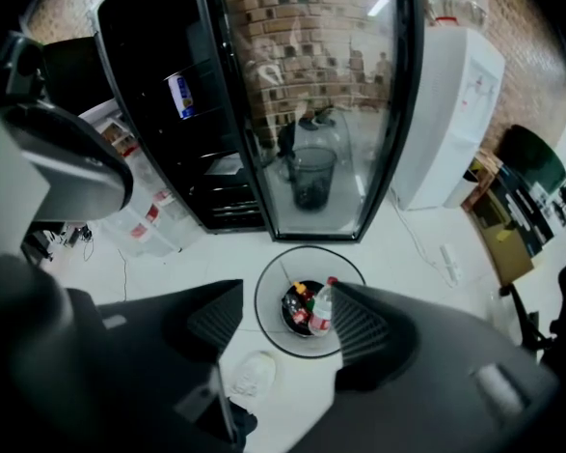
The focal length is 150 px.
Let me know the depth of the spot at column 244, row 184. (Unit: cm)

about 53.5 centimetres

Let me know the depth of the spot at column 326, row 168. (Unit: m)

about 0.352 metres

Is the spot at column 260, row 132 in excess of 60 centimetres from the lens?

no

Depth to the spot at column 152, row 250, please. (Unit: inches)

about 25.6 inches

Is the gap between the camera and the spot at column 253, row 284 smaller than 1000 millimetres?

yes

